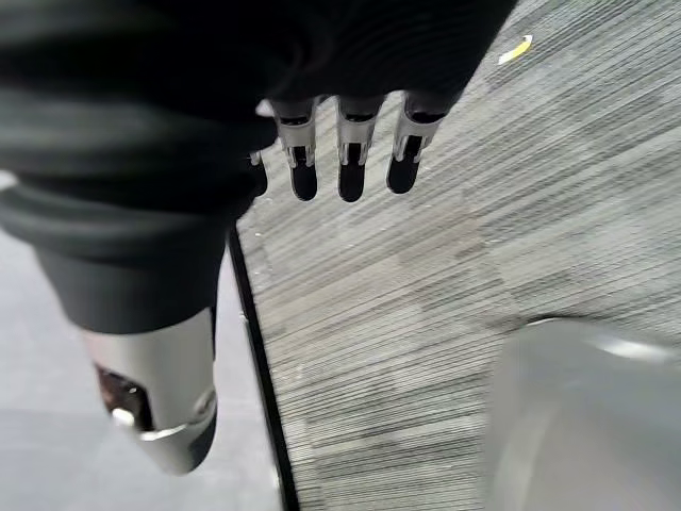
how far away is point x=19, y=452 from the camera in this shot 41.5 cm
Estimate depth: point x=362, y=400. 73.3 cm
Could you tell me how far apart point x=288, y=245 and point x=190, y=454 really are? 79.6 cm
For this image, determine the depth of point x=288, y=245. 87.5 cm
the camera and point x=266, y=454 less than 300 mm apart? no
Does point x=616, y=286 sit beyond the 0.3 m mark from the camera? yes
